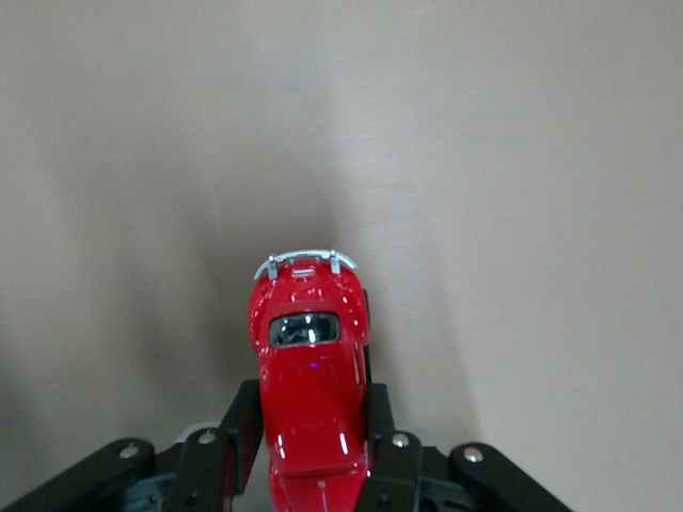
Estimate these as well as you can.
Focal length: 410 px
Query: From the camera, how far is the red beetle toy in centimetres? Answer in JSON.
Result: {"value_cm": 14.2}
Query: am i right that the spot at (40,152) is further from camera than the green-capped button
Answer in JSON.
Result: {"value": null}
